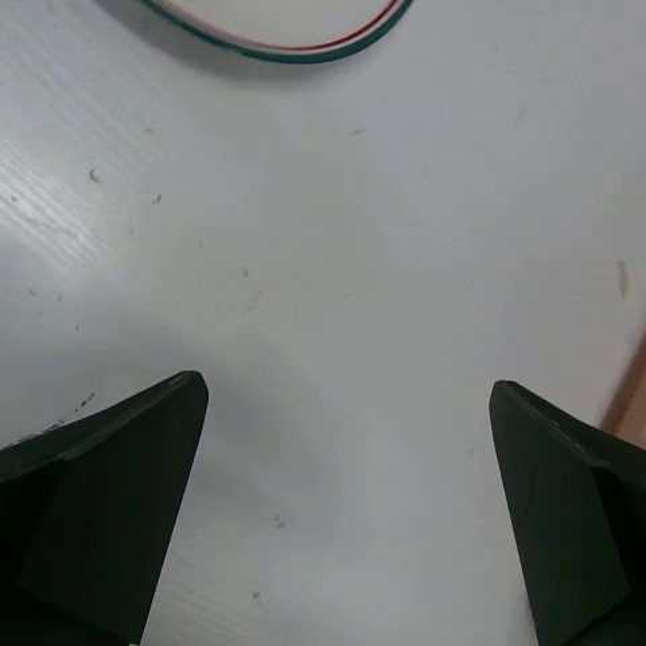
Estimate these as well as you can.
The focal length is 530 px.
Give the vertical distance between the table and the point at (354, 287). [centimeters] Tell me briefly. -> The point at (354, 287) is 0.0cm above the table.
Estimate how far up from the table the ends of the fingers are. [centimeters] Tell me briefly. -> The tool tip's height over the table is 12.1cm.
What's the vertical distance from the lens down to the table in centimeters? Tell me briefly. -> The lens's height over the table is 24.6cm.
